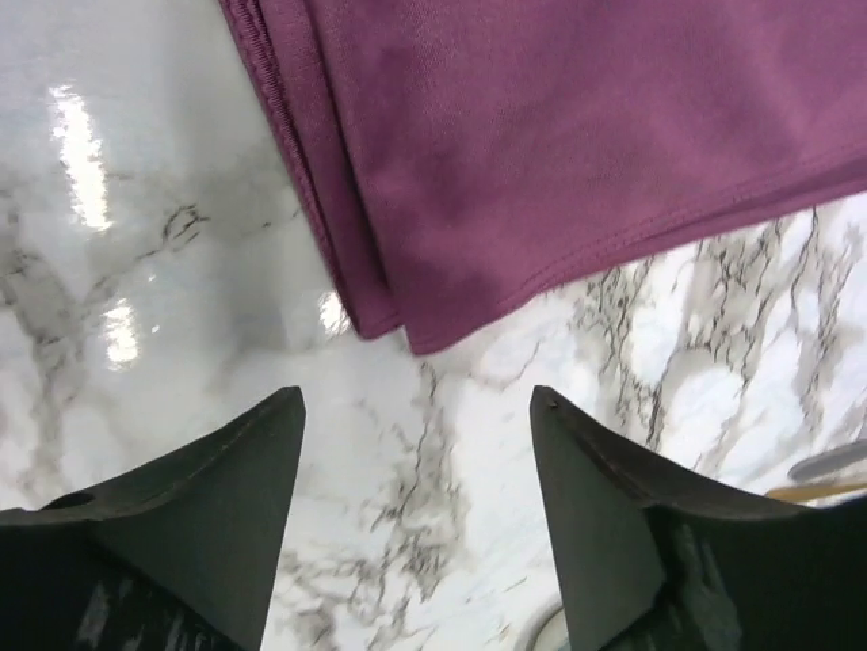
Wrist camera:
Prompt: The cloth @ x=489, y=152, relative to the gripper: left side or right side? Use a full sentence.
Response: The side of the gripper that the cloth @ x=489, y=152 is on is the right.

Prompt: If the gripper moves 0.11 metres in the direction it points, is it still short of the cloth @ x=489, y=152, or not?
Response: no

